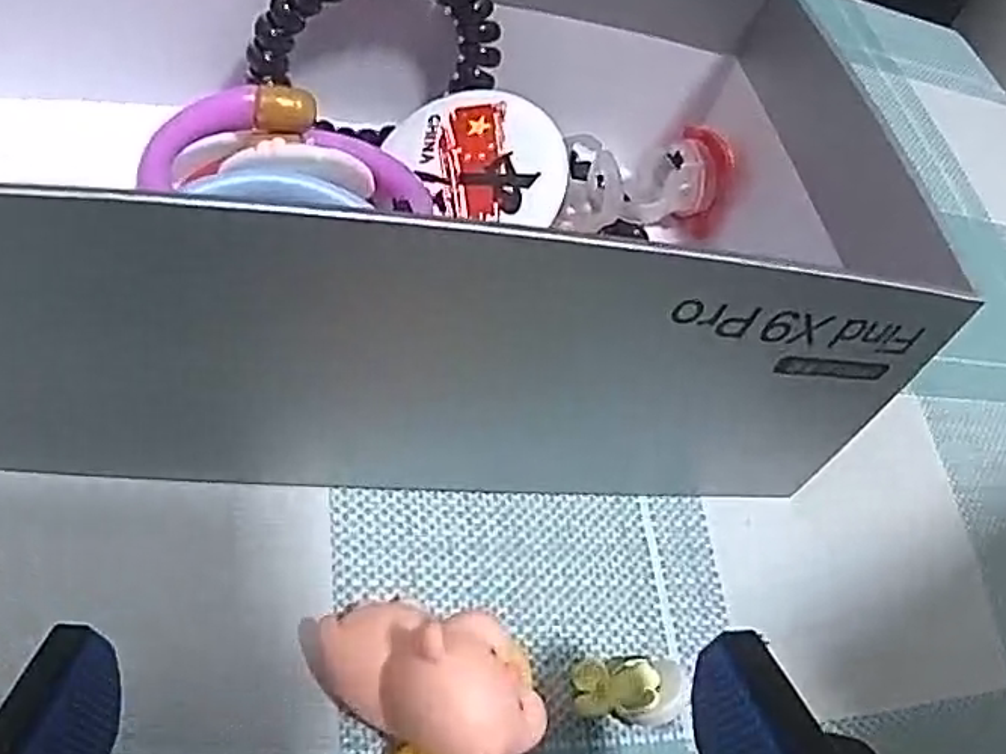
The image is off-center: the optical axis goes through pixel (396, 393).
Suppose the camera sits at the origin with axes x right, y down, z forward. Where, in centimeters, is the pink pig charm? -> (0.6, 3.7, 12.0)
Give the 3D coordinates of the round badge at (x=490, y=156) relative to the camera origin, in centimeters, with the axis convention x right, y down, z forward. -> (1.8, -5.0, 17.7)
